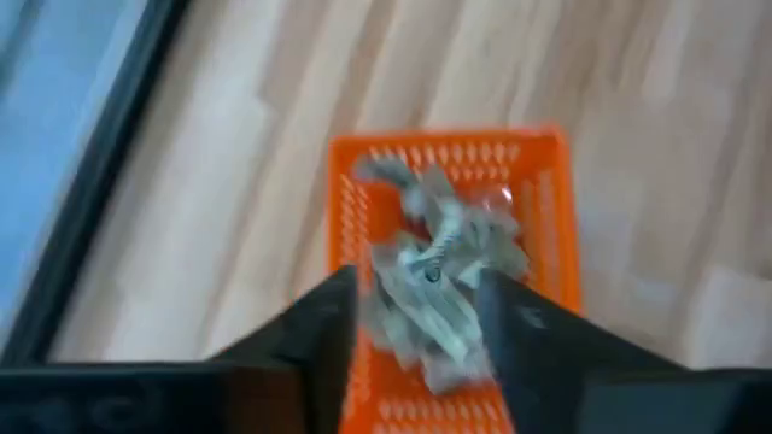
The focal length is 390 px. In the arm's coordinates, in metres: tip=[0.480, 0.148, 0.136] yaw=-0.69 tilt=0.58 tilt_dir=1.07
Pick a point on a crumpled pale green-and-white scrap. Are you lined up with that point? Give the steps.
Crumpled pale green-and-white scrap: at (421, 326)
Spot straight below the gripper: (432, 297)
Error right in the image ~ -0.006 m
Error up in the image ~ -0.014 m
Image right, in the arm's axes = (cos(yaw), sin(yaw)) = (cos(-0.69), sin(-0.69)) = (0.771, -0.637)
Image up, in the arm's axes = (-sin(yaw), cos(yaw)) = (0.637, 0.771)
Move = error right * image right + error up * image up = -0.006 * (0.771, -0.637) + (-0.014) * (0.637, 0.771) = (-0.014, -0.007) m
Goal = tip + move = (0.480, 0.148) + (-0.014, -0.007) = (0.466, 0.141) m
Length of the move = sqrt((-0.014)**2 + (-0.007)**2) = 0.016 m
Lined up (within 0.02 m)? 0.016 < 0.02, so yes
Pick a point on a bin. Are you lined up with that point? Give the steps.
Bin: at (344, 206)
Spot straight below the gripper: (432, 297)
Error right in the image ~ -0.043 m
Error up in the image ~ 0.044 m
Image right, in the arm's axes = (cos(yaw), sin(yaw)) = (cos(-0.69), sin(-0.69)) = (0.771, -0.637)
Image up, in the arm's axes = (-sin(yaw), cos(yaw)) = (0.637, 0.771)
Move = error right * image right + error up * image up = -0.043 * (0.771, -0.637) + 0.044 * (0.637, 0.771) = (-0.005, 0.061) m
Goal = tip + move = (0.480, 0.148) + (-0.005, 0.061) = (0.475, 0.209) m
Length of the move = sqrt((-0.005)**2 + 0.061**2) = 0.061 m
Lined up (within 0.02 m)? 0.061 >= 0.02, so no
